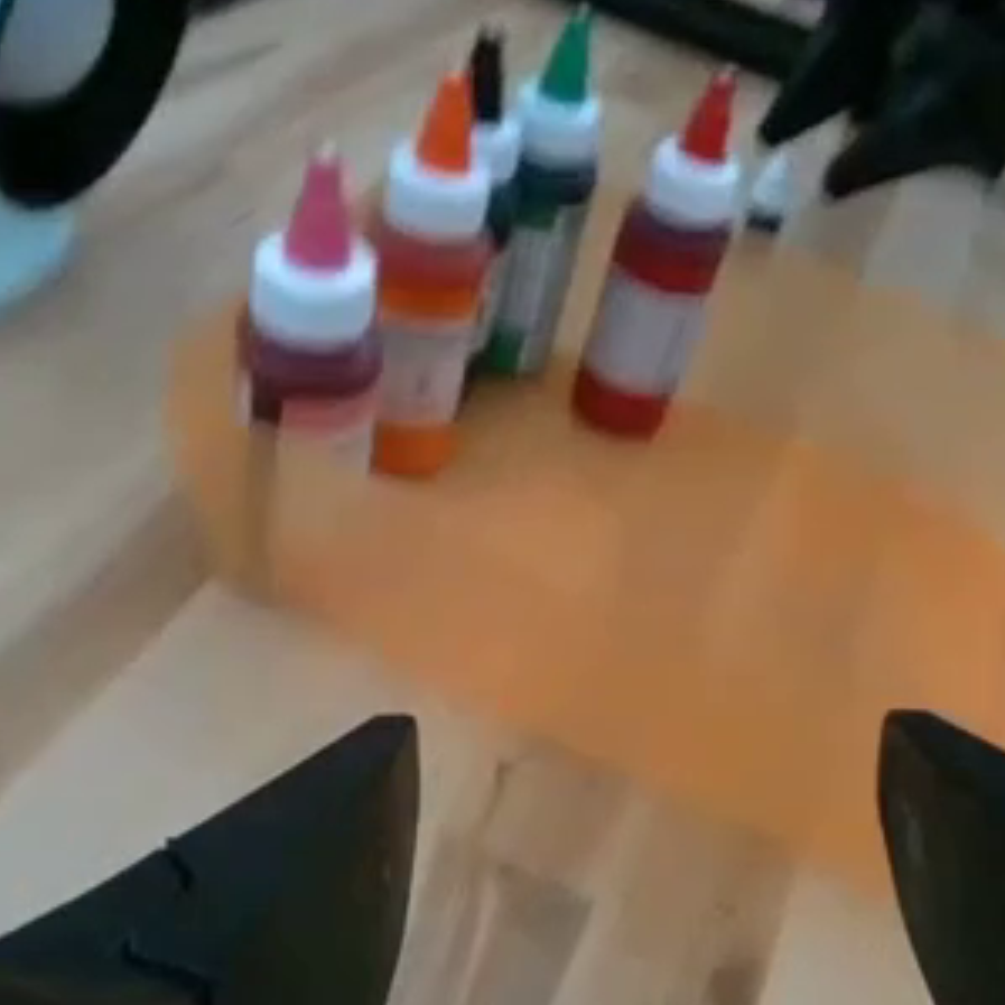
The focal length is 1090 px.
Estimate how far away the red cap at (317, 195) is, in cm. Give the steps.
Actual span ≈ 2.3 cm
Edges: (317, 152), (317, 267)
Apparent span = 267 − 152 = 115 px
Distance from the camera = focal length × actual span / apparent span = 1090 × 2.3 / 115 = 21.8 cm
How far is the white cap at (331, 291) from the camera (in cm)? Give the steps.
Actual span ≈ 2.6 cm
Edges: (253, 288), (374, 294)
Apparent span = √((374 − 253)² + (294 − 288)²) = 121 px
Distance from the camera = focal length × actual span / apparent span = 1090 × 2.6 / 121 = 23.4 cm
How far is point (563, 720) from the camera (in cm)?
27.9
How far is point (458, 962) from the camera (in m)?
0.239
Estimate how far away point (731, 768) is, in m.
0.266
